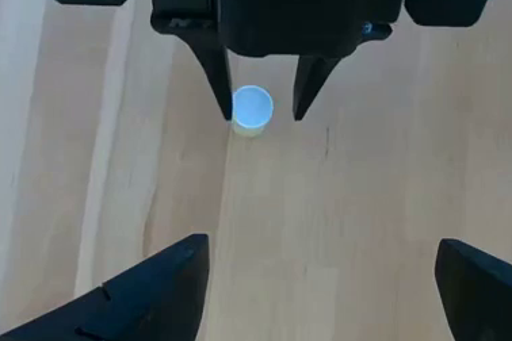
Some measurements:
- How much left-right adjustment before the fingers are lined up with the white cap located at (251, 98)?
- Left by 3.1 cm.
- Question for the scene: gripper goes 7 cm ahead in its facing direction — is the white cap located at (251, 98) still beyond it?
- Yep.
